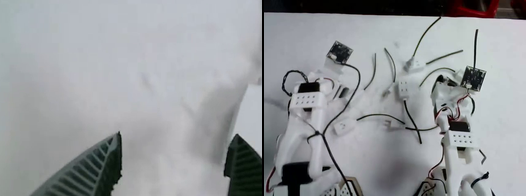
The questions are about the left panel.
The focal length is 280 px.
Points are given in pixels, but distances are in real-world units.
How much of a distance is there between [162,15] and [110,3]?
36 millimetres

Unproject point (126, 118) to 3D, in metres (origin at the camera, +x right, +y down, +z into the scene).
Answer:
(-0.003, 0.013, 0.183)

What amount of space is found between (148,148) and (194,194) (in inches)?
1.50

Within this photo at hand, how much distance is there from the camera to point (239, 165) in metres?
0.103

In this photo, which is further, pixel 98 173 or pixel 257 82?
pixel 257 82

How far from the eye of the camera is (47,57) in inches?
7.83

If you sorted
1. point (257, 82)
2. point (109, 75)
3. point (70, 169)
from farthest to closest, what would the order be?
point (109, 75)
point (257, 82)
point (70, 169)

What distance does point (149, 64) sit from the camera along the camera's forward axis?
0.585 feet

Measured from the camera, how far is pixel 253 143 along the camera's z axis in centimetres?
16.3

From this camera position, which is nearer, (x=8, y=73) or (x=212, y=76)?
(x=212, y=76)

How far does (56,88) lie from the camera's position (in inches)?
7.77

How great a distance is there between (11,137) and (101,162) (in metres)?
0.128

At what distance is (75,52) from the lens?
0.192 metres

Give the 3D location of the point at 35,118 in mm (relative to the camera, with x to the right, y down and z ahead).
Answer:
(-69, 15, 202)

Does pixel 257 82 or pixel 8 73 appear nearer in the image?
pixel 257 82

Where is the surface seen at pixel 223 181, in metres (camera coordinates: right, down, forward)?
(0.055, 0.049, 0.167)

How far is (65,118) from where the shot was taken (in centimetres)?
19.6

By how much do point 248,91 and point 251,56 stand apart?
20mm

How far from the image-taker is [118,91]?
0.185 meters

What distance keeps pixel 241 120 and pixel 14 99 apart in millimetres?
156

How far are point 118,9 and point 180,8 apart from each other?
41 millimetres

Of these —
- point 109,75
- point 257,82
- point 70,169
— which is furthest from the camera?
point 109,75

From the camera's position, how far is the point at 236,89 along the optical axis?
0.541ft
